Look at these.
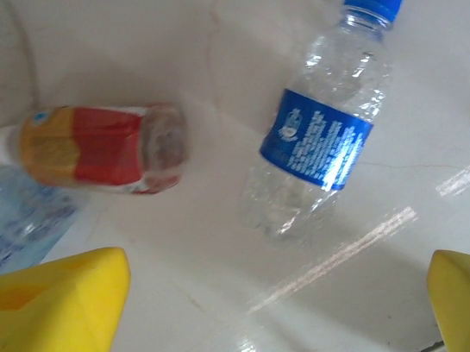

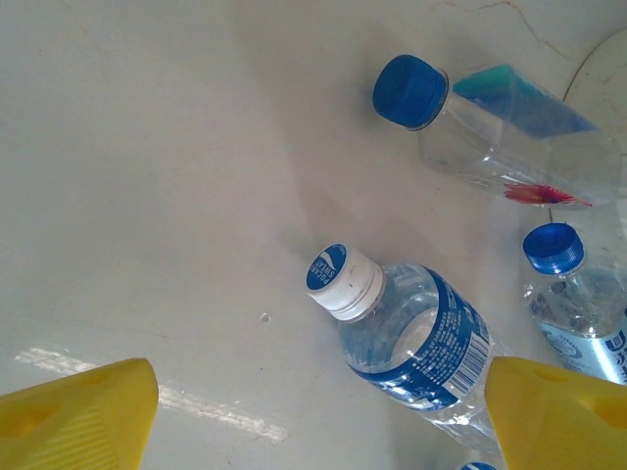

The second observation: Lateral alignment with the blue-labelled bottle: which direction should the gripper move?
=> right
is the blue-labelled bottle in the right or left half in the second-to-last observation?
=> right
